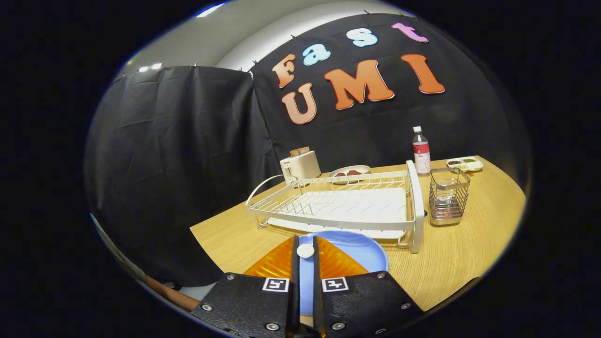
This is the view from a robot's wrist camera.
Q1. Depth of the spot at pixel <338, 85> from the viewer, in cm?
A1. 73.2 centimeters

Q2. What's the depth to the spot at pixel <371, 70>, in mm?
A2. 577 millimeters

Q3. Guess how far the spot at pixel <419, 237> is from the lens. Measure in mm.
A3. 148 millimeters

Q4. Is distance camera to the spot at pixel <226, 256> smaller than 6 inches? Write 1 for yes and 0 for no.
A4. 0

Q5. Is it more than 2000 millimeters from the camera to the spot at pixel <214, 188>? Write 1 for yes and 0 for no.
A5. 0

